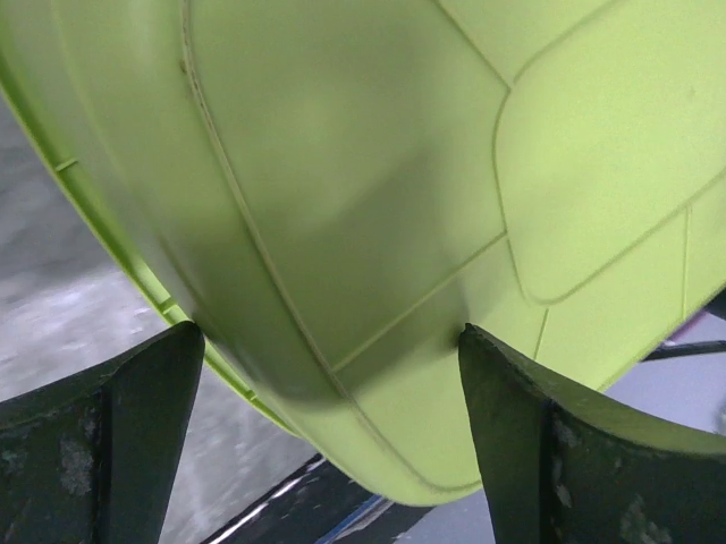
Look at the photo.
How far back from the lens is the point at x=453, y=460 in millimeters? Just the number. 171
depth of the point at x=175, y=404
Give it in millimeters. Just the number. 123
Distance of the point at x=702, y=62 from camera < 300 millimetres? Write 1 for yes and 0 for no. 1
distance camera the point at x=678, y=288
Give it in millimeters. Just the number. 198
